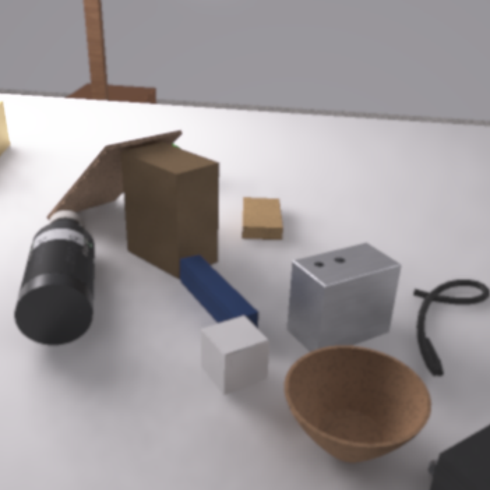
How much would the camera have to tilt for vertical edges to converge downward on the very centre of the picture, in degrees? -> 63
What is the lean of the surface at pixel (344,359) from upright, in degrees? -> 26
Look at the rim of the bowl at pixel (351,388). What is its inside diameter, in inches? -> 3.0
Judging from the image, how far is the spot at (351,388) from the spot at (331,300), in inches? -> 2.4
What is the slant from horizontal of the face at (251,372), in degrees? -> 90
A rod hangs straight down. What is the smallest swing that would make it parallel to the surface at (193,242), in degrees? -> 0
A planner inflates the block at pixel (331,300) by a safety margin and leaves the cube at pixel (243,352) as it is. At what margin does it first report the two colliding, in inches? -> 1.6
